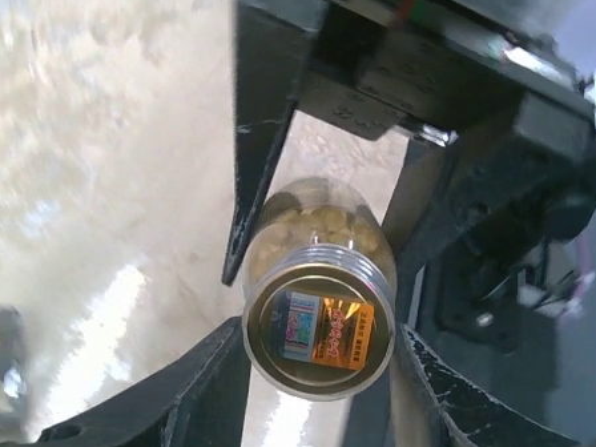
- Do you think the surface at (510, 83) or the surface at (185, 257) is closer to the camera?
= surface at (510, 83)
- The surface at (381, 108) is how far from the camera, in millimeters? A rough figure will do. Digits only.
= 186
- Depth reading at the surface at (237, 268), in millimeters? A rough figure will do. Digits only.
= 203
- Pick the nearer of the surface at (456, 169) and the surface at (293, 369).
= surface at (293, 369)
- Range to the surface at (329, 222), in millimeters? A rough figure will do. Digits only.
= 165
